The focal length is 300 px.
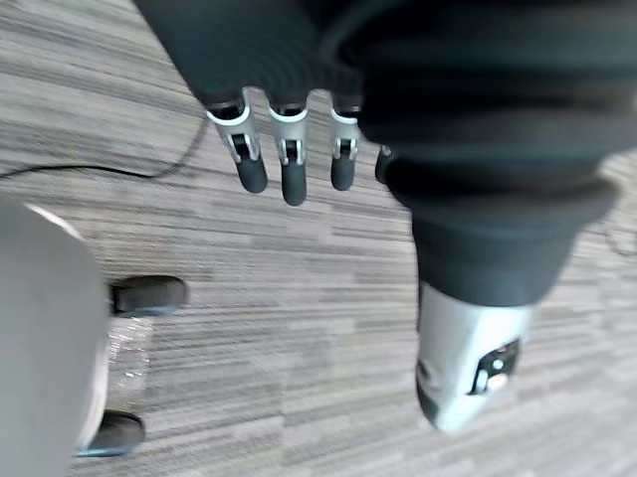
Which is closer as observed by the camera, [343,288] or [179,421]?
[179,421]

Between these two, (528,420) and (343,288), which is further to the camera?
(528,420)

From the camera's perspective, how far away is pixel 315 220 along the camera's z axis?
2.286ft

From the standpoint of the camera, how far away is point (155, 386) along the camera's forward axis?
1.756 feet

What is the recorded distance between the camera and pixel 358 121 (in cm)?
6.8

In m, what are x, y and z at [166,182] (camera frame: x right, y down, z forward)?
(-0.306, -0.122, 0.574)

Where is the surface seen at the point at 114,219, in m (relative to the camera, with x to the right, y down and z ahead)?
(-0.377, -0.048, 0.535)

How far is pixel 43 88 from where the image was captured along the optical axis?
0.50 m

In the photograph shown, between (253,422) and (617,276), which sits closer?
(253,422)

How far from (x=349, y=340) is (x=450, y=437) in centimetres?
42.0

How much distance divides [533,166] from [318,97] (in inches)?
30.03

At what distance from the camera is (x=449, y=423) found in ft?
0.28

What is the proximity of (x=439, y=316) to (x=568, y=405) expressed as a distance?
145.2cm

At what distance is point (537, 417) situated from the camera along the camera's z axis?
0.99 metres

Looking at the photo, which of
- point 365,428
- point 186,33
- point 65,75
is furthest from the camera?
point 365,428

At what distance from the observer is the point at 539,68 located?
0.05 m

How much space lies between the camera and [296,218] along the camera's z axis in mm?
676

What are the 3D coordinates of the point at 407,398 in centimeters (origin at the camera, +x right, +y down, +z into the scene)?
(20.6, 39.0, 76.3)

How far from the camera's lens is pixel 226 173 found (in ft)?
2.04

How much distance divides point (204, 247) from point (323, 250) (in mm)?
259

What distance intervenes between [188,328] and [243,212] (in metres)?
0.25

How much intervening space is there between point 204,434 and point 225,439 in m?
0.04

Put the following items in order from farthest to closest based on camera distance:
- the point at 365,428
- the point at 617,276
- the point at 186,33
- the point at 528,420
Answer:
1. the point at 617,276
2. the point at 528,420
3. the point at 365,428
4. the point at 186,33
